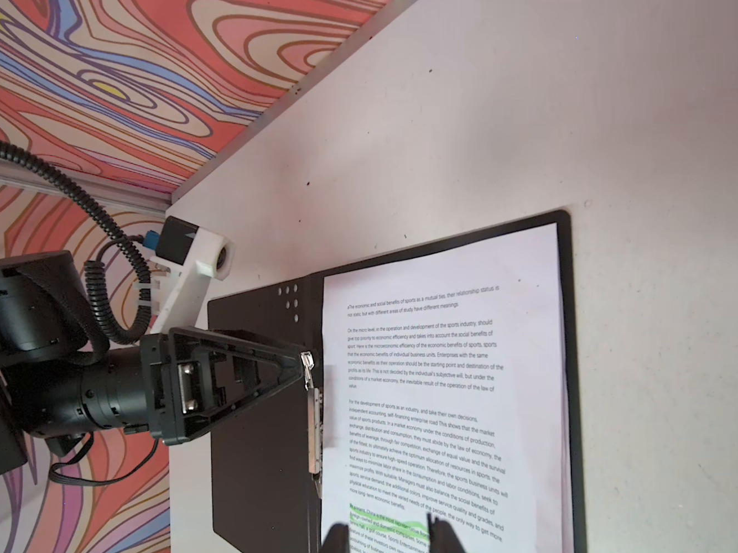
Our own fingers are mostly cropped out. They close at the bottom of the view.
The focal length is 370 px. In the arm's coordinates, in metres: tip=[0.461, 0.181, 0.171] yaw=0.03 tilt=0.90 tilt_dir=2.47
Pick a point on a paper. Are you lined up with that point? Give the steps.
Paper: at (443, 328)
Going straight down, the gripper lands at: (573, 440)
Gap right in the picture: about -0.084 m
Gap up in the picture: about 0.064 m
Picture right, in the arm's axes = (cos(yaw), sin(yaw)) = (cos(0.03), sin(0.03)) = (1.000, 0.030)
Picture up, in the arm's axes = (-sin(yaw), cos(yaw)) = (-0.030, 1.000)
Move = gap right * picture right + gap up * picture up = -0.084 * (1.000, 0.030) + 0.064 * (-0.030, 1.000) = (-0.086, 0.061) m
New position = tip + move = (0.461, 0.181) + (-0.086, 0.061) = (0.375, 0.242) m
Distance to move = sqrt((-0.086)^2 + 0.061^2) = 0.105 m
Lined up (within 0.02 m)? 0.105 >= 0.02, so no
